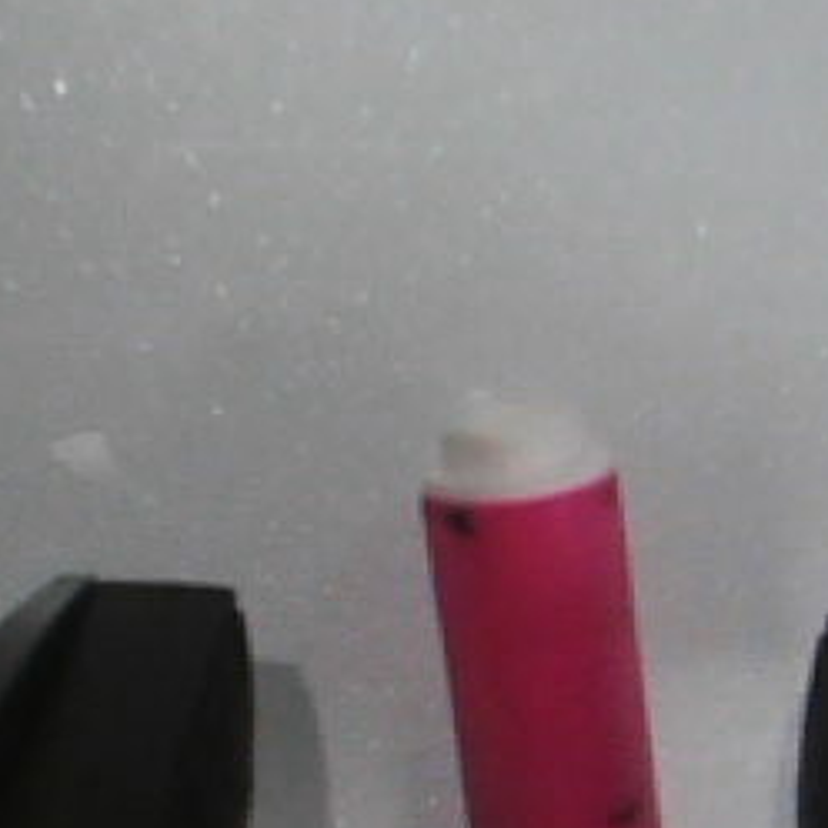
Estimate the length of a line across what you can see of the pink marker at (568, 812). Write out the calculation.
Physical size: about 1.5 cm
Endpoints: (472, 825), (657, 801)
Size in pixels = sqrt((657 - 472)^2 + (825 - 801)^2) = 187 px
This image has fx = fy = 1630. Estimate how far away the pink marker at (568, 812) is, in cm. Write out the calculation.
Depth = focal length * physical size / size in pixels = 1630 * 1.5 / 187 = 13.1 cm
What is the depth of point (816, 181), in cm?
14.3
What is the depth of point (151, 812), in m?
0.090
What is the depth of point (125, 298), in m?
0.138
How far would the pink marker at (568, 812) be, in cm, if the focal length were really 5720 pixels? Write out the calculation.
Depth = focal length * physical size / size in pixels = 5720 * 1.5 / 187 = 45.9 cm
